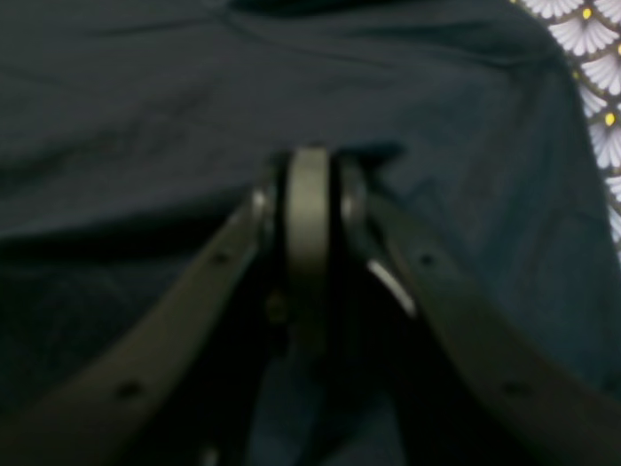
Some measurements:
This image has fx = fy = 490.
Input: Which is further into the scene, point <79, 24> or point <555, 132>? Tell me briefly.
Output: It's point <79, 24>.
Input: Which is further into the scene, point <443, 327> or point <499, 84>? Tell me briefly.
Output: It's point <499, 84>.
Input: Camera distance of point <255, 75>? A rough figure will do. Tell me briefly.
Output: Somewhere near 0.25m.
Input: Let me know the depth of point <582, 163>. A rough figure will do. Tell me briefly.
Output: Approximately 0.22m.
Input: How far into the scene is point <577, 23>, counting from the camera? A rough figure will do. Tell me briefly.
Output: Close to 0.25m.
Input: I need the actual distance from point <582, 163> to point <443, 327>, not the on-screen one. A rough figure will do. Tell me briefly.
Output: Somewhere around 0.19m.
